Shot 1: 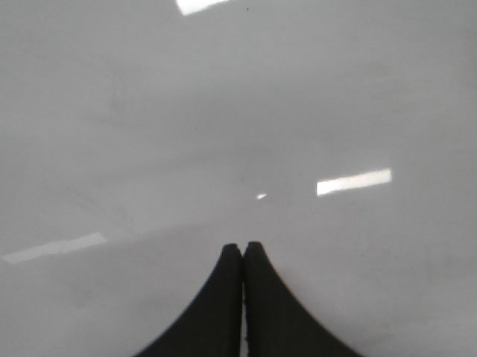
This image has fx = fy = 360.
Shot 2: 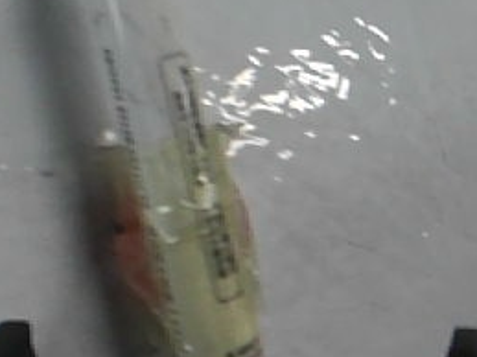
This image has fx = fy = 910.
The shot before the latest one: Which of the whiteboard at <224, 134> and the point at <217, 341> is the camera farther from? the whiteboard at <224, 134>
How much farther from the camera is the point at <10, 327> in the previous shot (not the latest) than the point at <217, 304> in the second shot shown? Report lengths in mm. 34 millimeters
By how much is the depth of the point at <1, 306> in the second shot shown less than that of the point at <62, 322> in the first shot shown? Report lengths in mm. 29 millimeters
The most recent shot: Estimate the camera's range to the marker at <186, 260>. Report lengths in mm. 154 millimeters
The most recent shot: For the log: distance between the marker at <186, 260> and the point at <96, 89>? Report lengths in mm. 40 millimeters
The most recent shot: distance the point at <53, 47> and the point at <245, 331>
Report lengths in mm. 63 millimeters
